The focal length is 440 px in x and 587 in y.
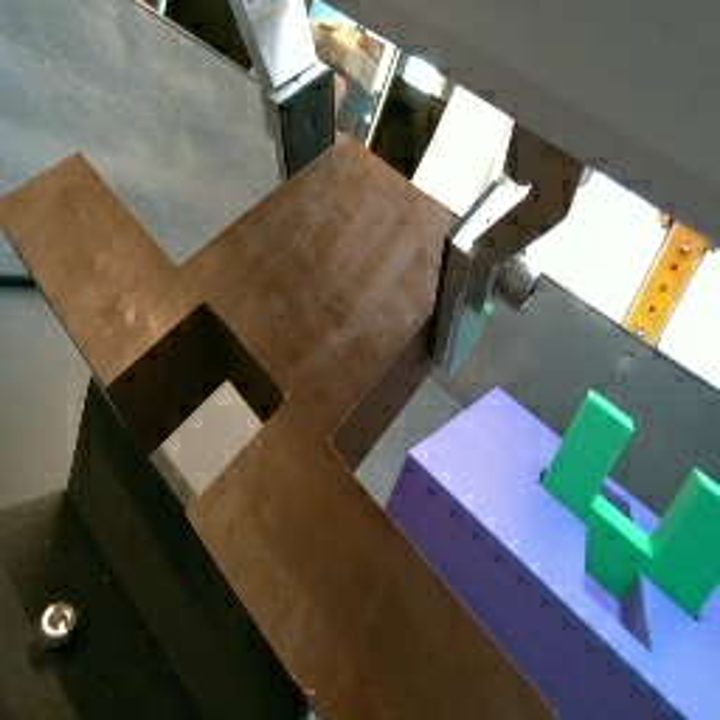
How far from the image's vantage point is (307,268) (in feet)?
0.39

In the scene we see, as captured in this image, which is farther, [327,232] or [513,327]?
[513,327]

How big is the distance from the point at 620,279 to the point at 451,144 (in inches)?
10.04

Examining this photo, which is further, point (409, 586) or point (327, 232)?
point (327, 232)

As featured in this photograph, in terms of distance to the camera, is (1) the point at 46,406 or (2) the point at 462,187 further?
(2) the point at 462,187

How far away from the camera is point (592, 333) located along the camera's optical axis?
1.557ft

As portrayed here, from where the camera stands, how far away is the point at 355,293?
11.5cm

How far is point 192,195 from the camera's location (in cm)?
40.5

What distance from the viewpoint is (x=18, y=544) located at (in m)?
0.15

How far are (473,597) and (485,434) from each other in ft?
0.37

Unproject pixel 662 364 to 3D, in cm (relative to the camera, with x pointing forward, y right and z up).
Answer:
(44.8, 32.0, -0.4)

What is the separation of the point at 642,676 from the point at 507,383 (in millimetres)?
328

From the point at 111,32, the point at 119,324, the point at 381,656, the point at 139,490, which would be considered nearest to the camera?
the point at 381,656

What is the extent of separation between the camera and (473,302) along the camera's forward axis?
0.358ft

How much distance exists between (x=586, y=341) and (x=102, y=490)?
0.47m

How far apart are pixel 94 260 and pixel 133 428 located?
0.04 meters

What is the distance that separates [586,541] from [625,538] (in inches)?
0.89

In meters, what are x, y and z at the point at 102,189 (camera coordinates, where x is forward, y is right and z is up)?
(0.130, -0.075, 0.038)

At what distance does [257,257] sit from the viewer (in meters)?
0.12

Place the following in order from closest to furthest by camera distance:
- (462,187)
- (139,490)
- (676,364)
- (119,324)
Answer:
(119,324) < (139,490) < (676,364) < (462,187)

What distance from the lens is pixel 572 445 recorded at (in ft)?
0.94

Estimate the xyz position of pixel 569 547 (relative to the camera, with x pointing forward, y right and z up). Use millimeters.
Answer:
(246, 123, -80)

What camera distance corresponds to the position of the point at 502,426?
0.35 m
